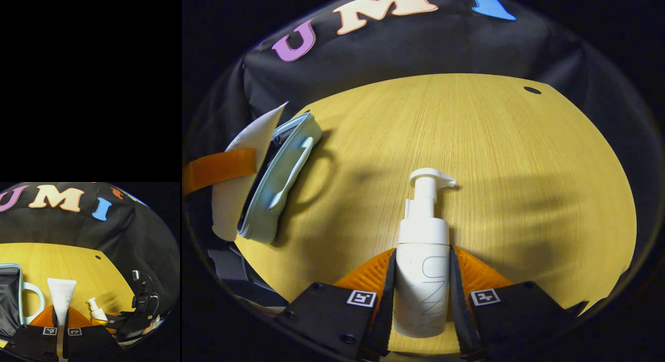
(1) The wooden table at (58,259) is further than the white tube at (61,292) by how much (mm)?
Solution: 296 mm
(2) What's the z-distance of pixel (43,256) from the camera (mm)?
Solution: 381 mm
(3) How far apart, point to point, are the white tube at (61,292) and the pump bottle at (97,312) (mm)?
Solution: 192 mm
